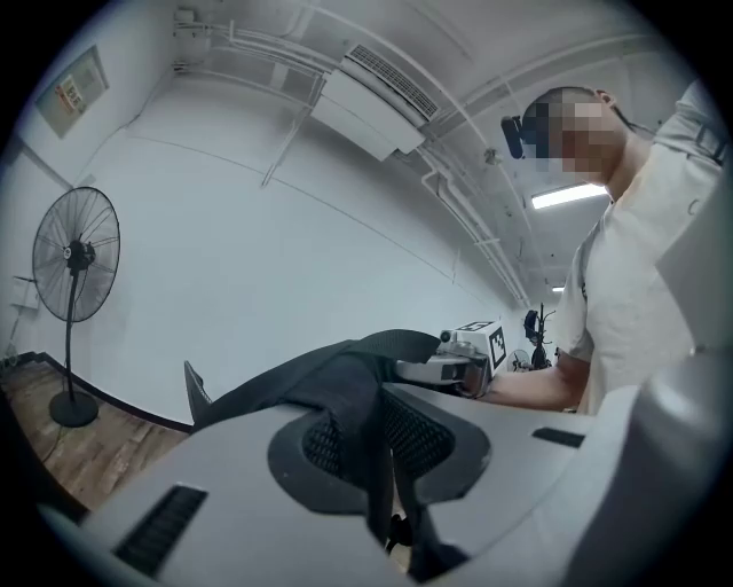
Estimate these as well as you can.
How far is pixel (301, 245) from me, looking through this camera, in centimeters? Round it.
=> 130 cm
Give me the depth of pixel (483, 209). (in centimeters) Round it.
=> 231 cm
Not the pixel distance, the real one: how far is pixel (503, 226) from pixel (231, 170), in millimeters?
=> 4297 mm
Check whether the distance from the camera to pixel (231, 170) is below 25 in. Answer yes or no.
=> no
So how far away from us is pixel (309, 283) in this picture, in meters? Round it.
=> 1.33 m
